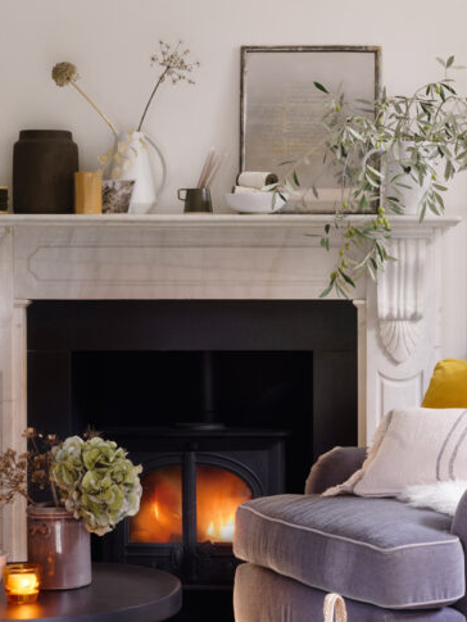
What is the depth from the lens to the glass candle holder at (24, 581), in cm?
211.7
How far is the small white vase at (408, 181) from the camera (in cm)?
392.2
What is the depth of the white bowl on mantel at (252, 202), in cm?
389.6
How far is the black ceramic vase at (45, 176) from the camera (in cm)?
395.3
